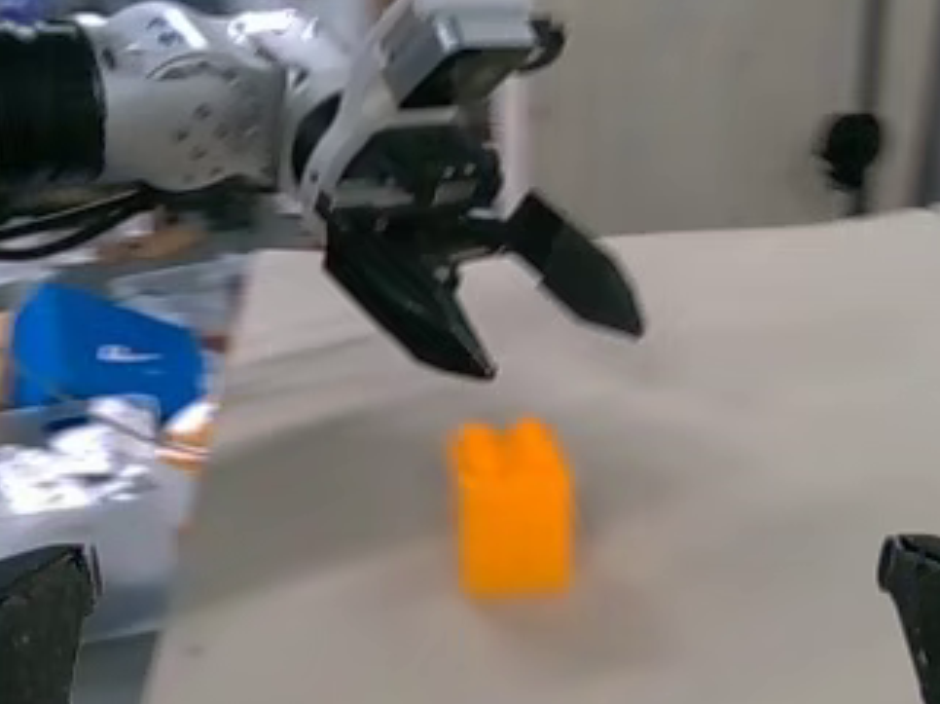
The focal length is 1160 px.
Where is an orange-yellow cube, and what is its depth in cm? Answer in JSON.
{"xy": [512, 495], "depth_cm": 31.5}
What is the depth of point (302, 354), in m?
0.51
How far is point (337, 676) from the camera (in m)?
0.30
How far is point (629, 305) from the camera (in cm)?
41.3
